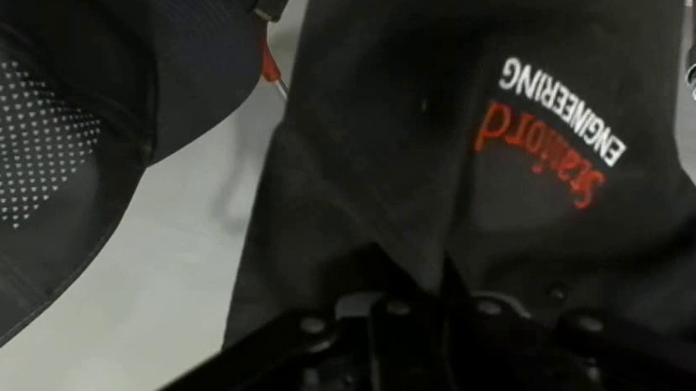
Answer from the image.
Estimate depth: pixel (159, 245). Use a full sentence. In this image, the depth of pixel (159, 245) is roughly 811 mm.
How far into the scene is pixel (30, 84), counting from the camera? Use a full sentence. In this image, the depth of pixel (30, 84) is roughly 232 mm.
From this vantage point, how far off is pixel (372, 320)? Use a full sentence. Pixel (372, 320) sits 123 mm from the camera.
